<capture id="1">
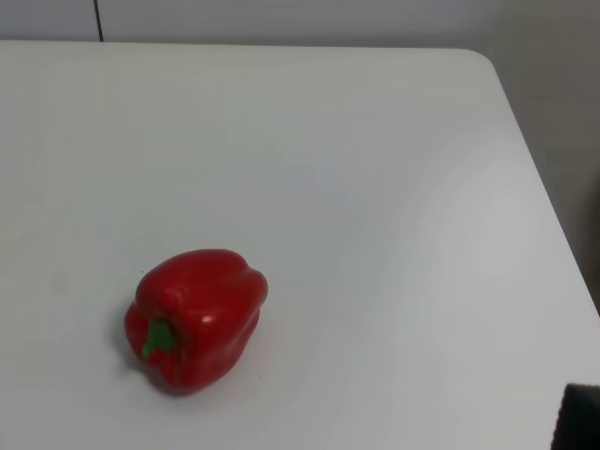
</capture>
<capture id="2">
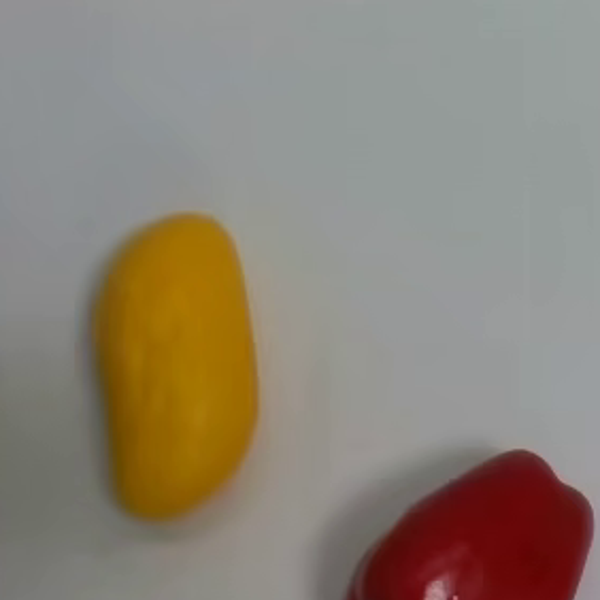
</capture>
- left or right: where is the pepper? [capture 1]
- left
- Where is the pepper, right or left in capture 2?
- right
